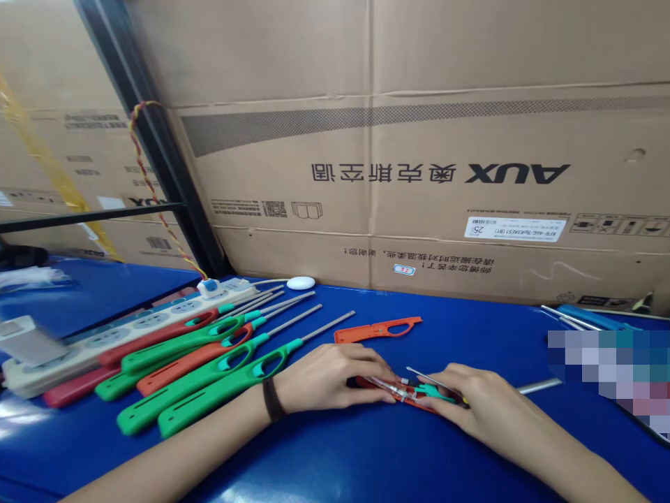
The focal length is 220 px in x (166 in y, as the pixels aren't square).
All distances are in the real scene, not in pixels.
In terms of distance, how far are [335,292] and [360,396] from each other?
0.899 feet

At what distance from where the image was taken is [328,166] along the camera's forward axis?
0.38 meters

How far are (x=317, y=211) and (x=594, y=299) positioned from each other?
58.3 cm

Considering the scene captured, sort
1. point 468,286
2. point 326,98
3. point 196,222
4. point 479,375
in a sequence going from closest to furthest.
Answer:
point 479,375, point 326,98, point 468,286, point 196,222

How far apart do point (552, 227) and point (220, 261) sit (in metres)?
0.69

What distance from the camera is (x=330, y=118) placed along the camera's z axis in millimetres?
344

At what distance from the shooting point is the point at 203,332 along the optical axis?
379 millimetres

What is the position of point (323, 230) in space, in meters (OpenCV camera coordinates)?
(-0.018, -0.054, 0.453)

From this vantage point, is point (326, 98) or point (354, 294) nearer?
point (326, 98)

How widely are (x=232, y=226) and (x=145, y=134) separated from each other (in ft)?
0.76

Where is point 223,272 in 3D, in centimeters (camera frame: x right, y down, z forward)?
(-26.1, 7.0, 62.0)

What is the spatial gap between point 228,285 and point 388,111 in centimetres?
50.0

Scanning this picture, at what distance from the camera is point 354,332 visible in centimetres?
36.5

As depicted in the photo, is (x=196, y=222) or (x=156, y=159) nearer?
(x=156, y=159)

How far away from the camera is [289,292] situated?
522 mm

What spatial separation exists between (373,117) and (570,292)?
0.54m

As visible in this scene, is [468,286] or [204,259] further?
[204,259]

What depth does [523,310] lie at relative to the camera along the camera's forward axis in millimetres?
374

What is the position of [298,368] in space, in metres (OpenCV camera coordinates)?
(-0.035, 0.165, 0.251)

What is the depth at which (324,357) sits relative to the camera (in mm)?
248

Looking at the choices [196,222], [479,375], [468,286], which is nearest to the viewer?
[479,375]

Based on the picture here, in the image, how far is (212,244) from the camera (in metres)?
0.58

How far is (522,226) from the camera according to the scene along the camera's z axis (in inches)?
12.11
